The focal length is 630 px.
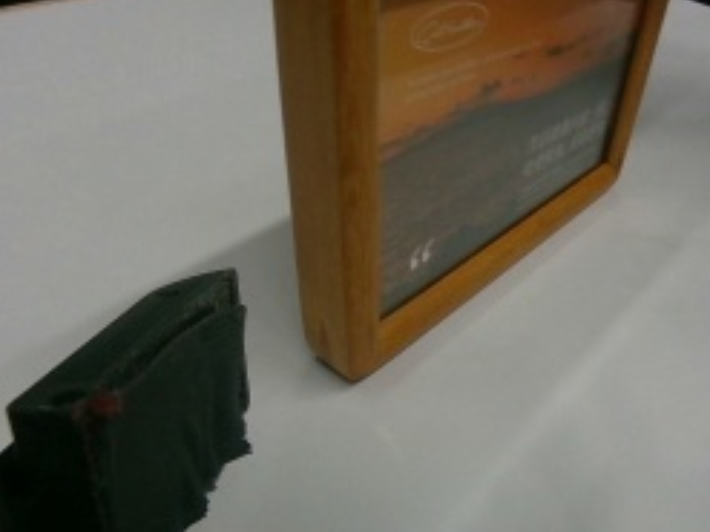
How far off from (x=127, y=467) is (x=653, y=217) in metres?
0.249

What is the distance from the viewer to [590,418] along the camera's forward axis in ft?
0.586

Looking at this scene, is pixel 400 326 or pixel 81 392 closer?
pixel 81 392

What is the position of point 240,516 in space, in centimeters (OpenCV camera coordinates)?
(-2.7, 6.1, 15.6)

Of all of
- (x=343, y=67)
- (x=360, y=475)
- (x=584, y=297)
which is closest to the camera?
(x=343, y=67)

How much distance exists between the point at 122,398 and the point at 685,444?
0.541ft

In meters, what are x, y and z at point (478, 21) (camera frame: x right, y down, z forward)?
(0.032, -0.064, 0.161)

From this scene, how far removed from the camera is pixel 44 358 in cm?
19.3

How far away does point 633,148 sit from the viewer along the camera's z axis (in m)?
0.304

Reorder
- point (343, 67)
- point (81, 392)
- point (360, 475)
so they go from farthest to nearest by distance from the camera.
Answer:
1. point (360, 475)
2. point (343, 67)
3. point (81, 392)

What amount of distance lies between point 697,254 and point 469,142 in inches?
4.98

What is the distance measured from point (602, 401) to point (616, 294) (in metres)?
0.052

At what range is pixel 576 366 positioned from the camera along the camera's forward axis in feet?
0.635

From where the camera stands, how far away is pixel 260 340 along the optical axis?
200 mm

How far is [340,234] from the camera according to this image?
0.158 m

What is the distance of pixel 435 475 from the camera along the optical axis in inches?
6.46

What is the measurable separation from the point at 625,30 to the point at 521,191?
0.072m

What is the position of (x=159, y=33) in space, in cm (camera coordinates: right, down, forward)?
(-10.7, -13.0, 37.2)

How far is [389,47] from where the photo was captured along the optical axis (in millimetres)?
137

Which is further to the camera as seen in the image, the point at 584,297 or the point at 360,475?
the point at 584,297

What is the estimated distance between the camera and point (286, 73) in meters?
0.146

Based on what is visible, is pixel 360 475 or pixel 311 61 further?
pixel 360 475

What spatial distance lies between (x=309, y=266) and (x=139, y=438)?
0.106 m
